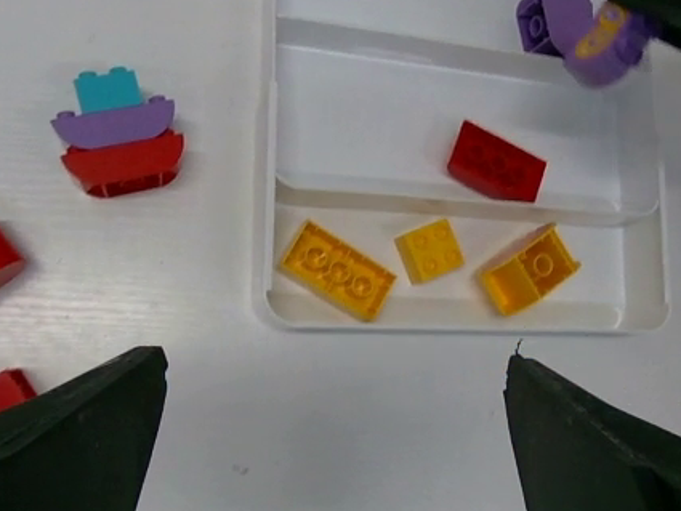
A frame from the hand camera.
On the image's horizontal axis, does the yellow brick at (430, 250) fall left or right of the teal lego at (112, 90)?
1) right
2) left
1) right
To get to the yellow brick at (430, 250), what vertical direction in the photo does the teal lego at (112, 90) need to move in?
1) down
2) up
1) down
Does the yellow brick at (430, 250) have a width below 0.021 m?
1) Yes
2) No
2) No
